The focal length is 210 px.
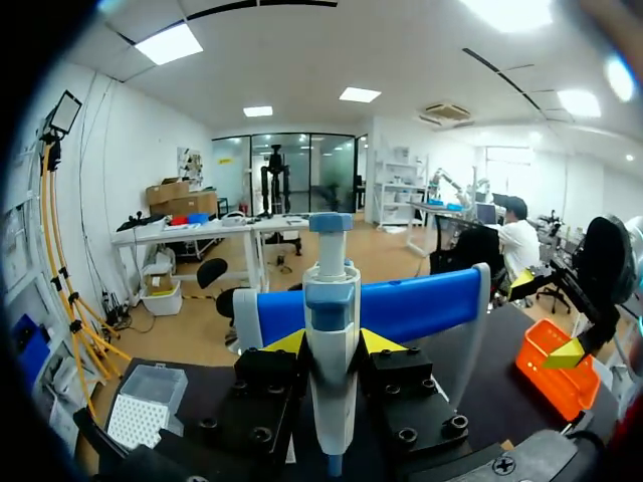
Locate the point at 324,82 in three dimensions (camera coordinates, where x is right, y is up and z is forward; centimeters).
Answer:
(-11.7, 256.3, 250.0)

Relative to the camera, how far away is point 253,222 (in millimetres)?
1721

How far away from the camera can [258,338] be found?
0.553ft

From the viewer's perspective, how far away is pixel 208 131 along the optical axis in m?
4.151

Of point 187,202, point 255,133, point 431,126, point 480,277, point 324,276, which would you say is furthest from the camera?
point 255,133

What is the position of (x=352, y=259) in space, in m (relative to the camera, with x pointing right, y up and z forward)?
(0.281, -0.116, 2.928)

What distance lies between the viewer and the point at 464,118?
304.4cm

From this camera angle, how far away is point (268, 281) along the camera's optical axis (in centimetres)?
231.5

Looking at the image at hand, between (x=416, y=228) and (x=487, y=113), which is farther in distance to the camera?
(x=416, y=228)

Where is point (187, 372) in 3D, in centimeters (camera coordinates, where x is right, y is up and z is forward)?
(-30.9, -25.9, 32.4)

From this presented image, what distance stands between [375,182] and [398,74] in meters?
2.646

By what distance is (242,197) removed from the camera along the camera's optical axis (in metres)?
5.240

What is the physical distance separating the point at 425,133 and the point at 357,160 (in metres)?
2.039

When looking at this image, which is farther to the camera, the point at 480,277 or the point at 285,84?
the point at 285,84

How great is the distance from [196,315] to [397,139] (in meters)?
4.910

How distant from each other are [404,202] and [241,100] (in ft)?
13.013

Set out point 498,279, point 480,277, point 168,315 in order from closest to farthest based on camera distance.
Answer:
point 480,277 < point 498,279 < point 168,315

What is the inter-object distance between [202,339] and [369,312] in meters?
1.672

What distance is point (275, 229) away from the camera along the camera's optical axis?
1594mm

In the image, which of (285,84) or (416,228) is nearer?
(285,84)

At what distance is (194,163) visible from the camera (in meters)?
3.553

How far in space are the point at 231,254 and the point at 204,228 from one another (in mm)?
1539

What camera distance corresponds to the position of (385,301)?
0.198 metres
